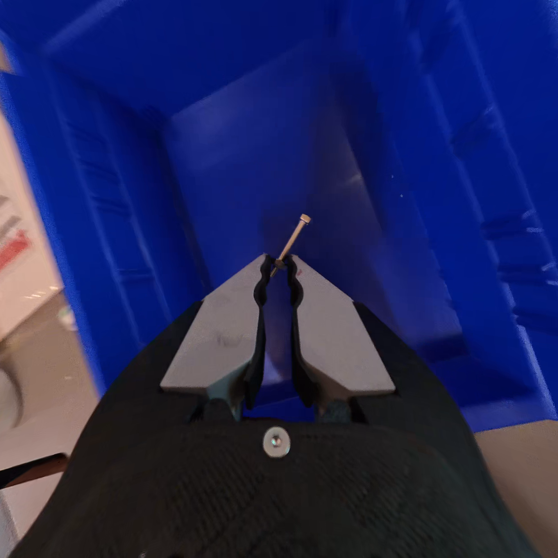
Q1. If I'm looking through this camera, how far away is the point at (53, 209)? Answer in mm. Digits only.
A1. 116

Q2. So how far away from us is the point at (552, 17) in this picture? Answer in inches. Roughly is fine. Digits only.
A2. 3

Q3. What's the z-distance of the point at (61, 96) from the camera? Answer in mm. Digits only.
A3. 138

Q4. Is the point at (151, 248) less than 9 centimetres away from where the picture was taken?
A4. No

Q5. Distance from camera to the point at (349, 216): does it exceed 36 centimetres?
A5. No

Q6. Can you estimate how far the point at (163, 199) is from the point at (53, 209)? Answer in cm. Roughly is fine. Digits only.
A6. 9

